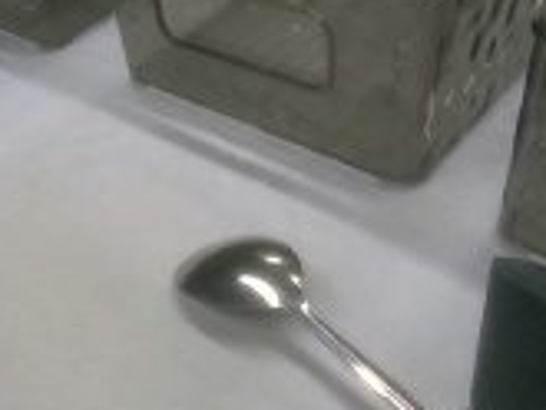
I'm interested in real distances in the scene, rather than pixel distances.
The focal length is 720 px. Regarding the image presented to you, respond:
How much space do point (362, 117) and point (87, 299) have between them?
115mm

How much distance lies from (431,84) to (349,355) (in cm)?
9.3

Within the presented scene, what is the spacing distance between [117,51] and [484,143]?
0.182m

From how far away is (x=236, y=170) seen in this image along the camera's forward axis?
286mm

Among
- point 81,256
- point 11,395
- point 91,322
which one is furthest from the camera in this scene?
point 81,256

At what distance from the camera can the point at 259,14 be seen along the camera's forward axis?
0.911ft

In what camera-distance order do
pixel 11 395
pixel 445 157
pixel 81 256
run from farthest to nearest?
pixel 445 157
pixel 81 256
pixel 11 395

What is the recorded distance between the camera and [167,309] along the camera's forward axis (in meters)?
0.236

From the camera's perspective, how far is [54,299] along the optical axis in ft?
0.790

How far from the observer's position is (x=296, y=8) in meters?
0.249

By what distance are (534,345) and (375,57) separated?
16.2 centimetres

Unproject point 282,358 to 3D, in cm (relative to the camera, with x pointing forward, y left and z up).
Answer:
(22.0, -0.3, -4.7)

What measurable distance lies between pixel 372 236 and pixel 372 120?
40 mm

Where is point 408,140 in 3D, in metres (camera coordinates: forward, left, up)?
(0.259, -0.045, 0.022)

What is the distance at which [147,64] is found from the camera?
32.2cm

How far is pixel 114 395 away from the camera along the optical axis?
0.212 m

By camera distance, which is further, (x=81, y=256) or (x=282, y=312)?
(x=81, y=256)

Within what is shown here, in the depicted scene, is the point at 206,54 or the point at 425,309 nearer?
the point at 425,309

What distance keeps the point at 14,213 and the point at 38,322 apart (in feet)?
0.196

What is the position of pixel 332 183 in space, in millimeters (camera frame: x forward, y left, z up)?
(277, -21, 8)

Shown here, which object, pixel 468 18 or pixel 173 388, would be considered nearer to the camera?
pixel 173 388

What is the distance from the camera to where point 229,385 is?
0.213 m

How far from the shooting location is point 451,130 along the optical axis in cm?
27.7
